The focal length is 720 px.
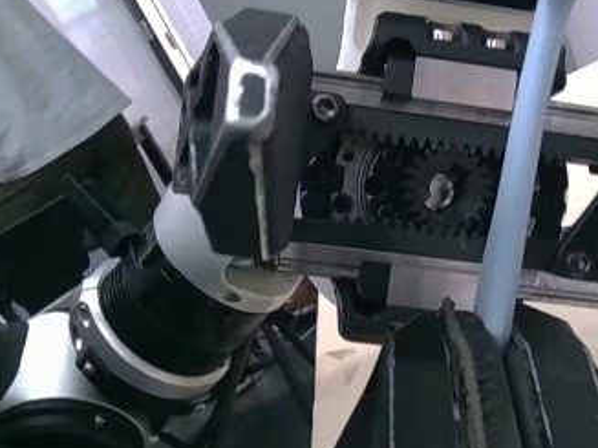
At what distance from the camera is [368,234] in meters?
0.132

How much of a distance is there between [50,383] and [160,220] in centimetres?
8.1

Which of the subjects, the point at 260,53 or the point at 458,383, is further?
the point at 260,53

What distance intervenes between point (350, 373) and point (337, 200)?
0.876 ft

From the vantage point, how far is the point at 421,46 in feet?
0.430

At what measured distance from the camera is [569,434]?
0.062m

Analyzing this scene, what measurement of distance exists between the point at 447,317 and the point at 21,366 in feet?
0.833

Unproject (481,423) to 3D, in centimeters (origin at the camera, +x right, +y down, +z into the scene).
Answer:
(1.7, 1.8, 6.4)

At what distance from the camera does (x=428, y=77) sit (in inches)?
5.12

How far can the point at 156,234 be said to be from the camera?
0.266 metres

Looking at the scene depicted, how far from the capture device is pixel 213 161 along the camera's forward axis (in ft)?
0.305

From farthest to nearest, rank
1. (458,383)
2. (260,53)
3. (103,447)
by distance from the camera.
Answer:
(103,447) → (260,53) → (458,383)

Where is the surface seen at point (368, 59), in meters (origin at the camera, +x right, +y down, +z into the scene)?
(0.014, -0.032, 0.141)

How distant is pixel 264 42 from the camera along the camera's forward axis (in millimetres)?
99

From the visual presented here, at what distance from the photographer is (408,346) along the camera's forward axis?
75 millimetres

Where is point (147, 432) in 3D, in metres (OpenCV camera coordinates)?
(-0.061, 0.085, 0.300)

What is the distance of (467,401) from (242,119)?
0.041 meters

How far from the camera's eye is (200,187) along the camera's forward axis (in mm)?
102

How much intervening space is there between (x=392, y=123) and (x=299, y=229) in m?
0.025

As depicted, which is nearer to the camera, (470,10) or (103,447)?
(470,10)

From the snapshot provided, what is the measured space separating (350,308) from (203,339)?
141mm

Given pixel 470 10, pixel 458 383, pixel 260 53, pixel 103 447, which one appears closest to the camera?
pixel 458 383
